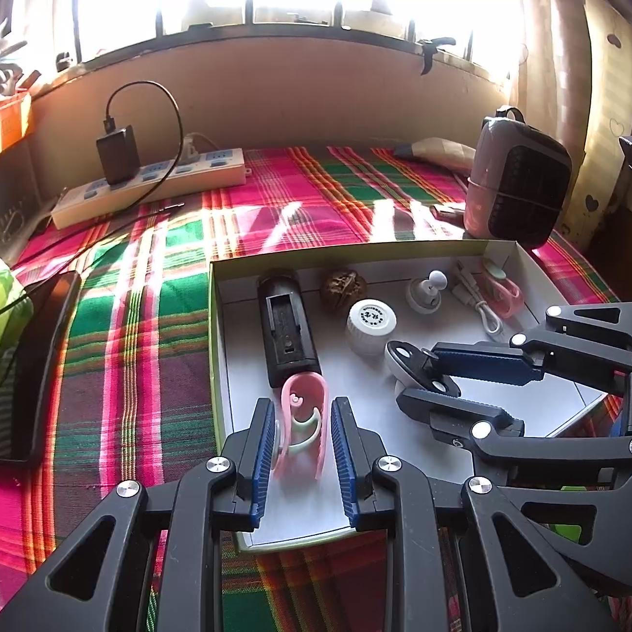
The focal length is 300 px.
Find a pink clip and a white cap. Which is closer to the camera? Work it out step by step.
Pink clip: at (502, 297), depth ≈ 18.2 cm
White cap: at (370, 319), depth ≈ 15.9 cm
Compare the depths: 15.9 < 18.2
Closer to the camera: white cap
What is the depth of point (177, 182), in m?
0.283
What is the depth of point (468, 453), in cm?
12.9
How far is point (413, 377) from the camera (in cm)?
13.3
